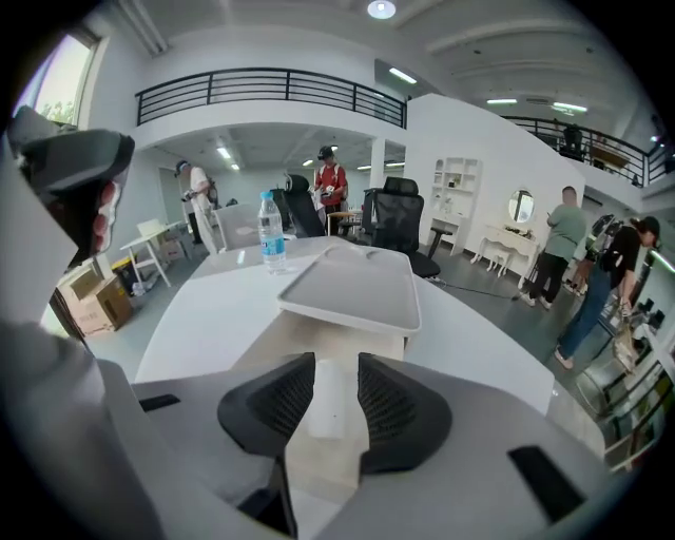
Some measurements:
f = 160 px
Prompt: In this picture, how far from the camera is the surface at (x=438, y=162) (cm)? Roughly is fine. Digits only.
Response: 271

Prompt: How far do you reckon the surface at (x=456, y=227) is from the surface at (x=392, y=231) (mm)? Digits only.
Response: 2423

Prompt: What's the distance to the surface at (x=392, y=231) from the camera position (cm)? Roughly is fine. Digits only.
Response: 147

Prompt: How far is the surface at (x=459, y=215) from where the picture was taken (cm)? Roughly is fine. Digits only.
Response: 260

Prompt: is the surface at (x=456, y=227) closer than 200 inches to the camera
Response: Yes.

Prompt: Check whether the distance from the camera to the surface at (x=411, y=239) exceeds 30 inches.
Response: Yes.

